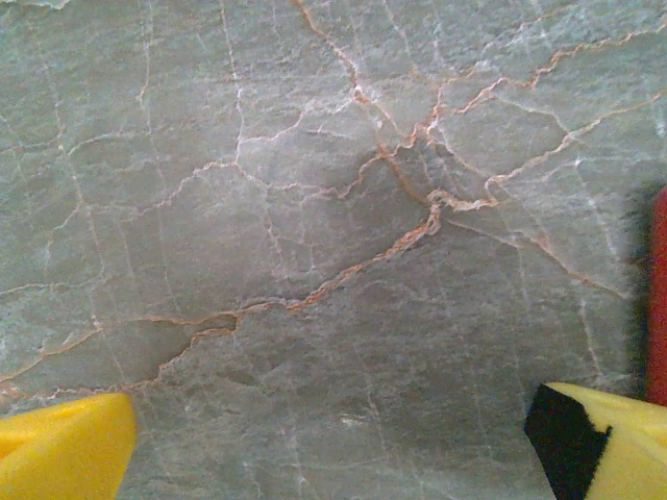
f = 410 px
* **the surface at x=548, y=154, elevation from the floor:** 0.000 metres.
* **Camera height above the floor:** 0.092 metres.
